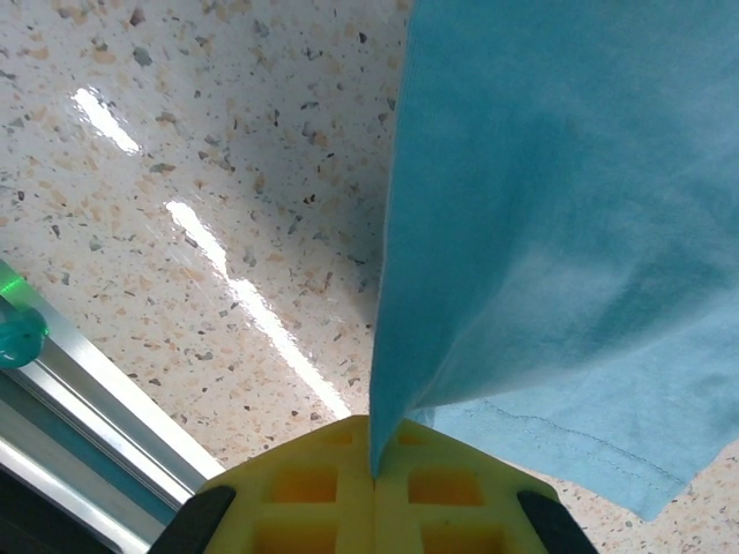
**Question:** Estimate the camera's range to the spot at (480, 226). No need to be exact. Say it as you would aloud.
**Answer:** One hundred fourteen millimetres

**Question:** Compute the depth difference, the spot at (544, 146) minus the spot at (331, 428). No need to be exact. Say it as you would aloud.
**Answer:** Twenty-seven millimetres

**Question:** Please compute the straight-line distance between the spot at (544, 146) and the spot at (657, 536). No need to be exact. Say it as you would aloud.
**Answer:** One hundred eighty-two millimetres

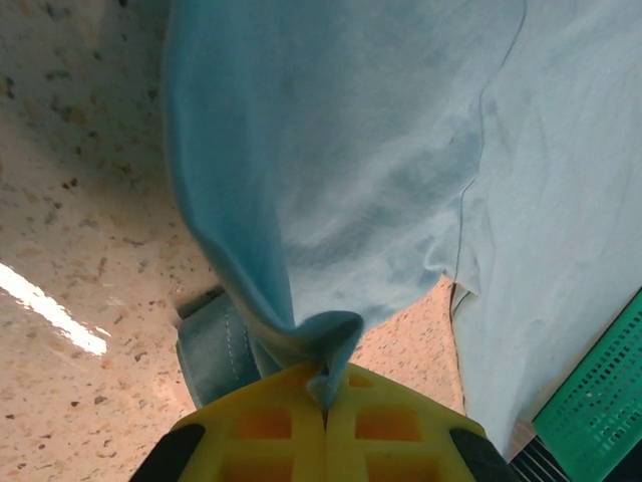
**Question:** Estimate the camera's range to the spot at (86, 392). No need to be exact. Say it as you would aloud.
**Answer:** One hundred thirteen millimetres

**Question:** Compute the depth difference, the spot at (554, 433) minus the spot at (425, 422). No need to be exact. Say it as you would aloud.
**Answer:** Five hundred twenty-eight millimetres

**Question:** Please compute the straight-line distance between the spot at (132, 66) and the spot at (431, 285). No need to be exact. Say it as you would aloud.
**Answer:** One hundred fifty-seven millimetres

